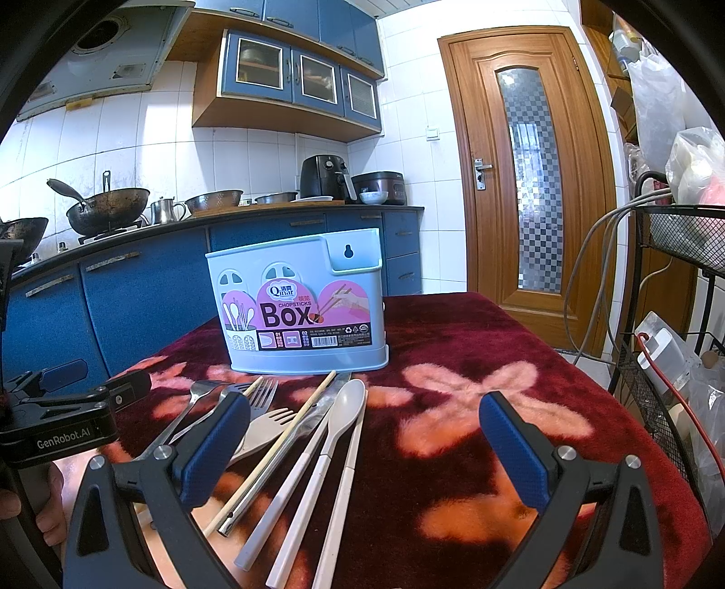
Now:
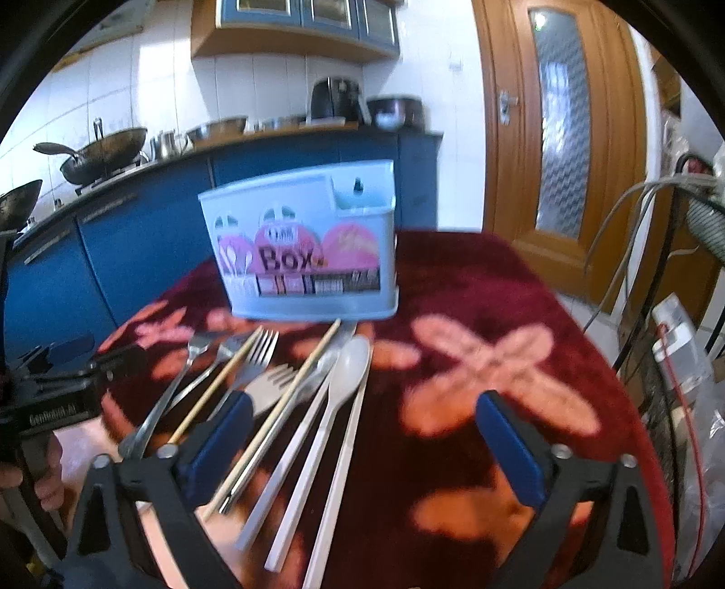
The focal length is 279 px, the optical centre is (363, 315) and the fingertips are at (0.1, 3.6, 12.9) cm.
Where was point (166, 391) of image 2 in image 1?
[167, 428]
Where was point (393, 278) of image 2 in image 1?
[383, 333]
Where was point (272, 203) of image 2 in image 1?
[274, 262]
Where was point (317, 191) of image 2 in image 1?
[314, 251]
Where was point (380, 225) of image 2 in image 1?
[370, 282]
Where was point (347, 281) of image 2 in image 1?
[341, 336]
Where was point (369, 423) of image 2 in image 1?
[367, 451]
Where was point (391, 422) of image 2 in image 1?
[389, 449]
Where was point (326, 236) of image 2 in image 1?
[321, 293]
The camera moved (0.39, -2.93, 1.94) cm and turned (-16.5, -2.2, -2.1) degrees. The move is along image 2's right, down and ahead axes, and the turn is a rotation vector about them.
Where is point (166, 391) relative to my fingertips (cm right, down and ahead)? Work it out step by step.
In image 1: (167, 428)
Lens distortion: too large to triangulate
Depth by eye ≈ 18.0 cm
Right of the camera ≈ -16.0 cm
Down from the camera ≈ 6.2 cm
From the fingertips = (right, down, depth) - fingertips = (-16.0, 6.2, 18.0) - (0.1, 3.6, 12.9) = (-16.1, 2.6, 5.1) cm
Between the fingers? no
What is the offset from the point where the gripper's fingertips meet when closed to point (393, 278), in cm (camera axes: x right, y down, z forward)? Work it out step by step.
In image 1: (383, 333)
Lens distortion: small
Without the rotation = (383, 333) rotated by (16.5, 2.2, 2.1) degrees = (395, 252)
Disparity in y = 252 - 278 = -26 px
Pixels from centre = 252 - 315 = -63 px
Depth = (focal length * move down - pixels from centre * move ahead) / disparity = (279 * (-2.93) - (-63) * 1.94) / (-26) = (-817.47 - (-122.22)) / (-26) = -695.25 / (-26) = 26.7 cm
Right of the camera = (x - centre x) * depth / focal length = (393 - 363) * 26.7 / 279 = 2.9 cm
Down from the camera = (y - centre y) * depth / focal length = (278 - 315) * 26.7 / 279 = -3.5 cm
From the fingertips = (right, down, depth) - fingertips = (2.9, -3.5, 26.7) - (0.1, 3.6, 12.9) = (2.8, -7.1, 13.8) cm
Between the fingers? no
